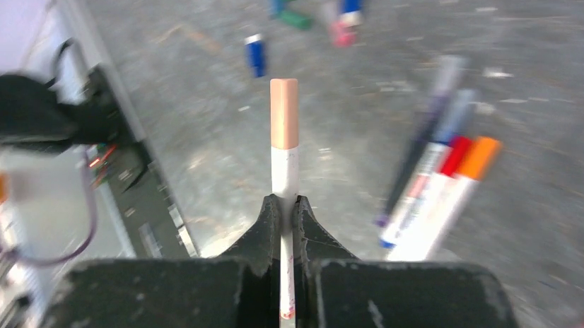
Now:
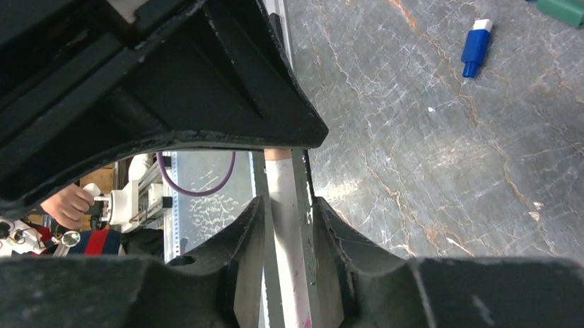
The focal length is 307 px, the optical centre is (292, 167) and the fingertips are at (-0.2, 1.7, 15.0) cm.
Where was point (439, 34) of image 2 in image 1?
[234, 51]
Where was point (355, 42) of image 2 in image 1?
[179, 72]
